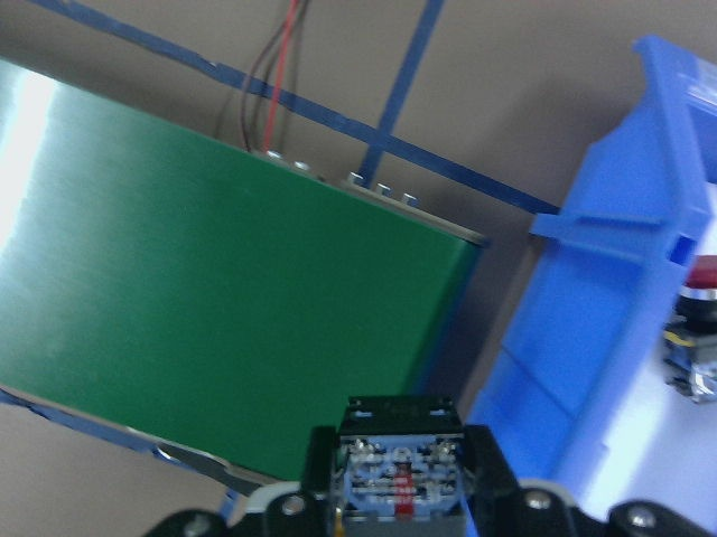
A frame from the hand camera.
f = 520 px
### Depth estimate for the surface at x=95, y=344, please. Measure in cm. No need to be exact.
Roughly 25 cm.

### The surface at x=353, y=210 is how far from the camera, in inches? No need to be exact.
Roughly 10 in.

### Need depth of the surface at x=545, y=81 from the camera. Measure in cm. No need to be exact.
Roughly 32 cm.

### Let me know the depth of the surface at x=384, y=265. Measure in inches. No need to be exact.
Roughly 10 in.

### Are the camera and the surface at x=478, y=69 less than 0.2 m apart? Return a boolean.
False

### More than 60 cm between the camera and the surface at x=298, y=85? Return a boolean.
False

